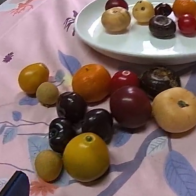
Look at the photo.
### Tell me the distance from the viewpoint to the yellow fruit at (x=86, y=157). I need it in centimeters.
approx. 15.8 cm

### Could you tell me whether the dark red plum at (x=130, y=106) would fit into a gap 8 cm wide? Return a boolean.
true

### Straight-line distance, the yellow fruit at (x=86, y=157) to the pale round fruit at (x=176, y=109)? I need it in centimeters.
approx. 8.8 cm

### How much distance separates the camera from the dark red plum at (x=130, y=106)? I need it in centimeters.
approx. 18.8 cm

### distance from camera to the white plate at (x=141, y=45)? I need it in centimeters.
approx. 28.7 cm

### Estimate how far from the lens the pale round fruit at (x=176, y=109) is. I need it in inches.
approx. 7.2 in

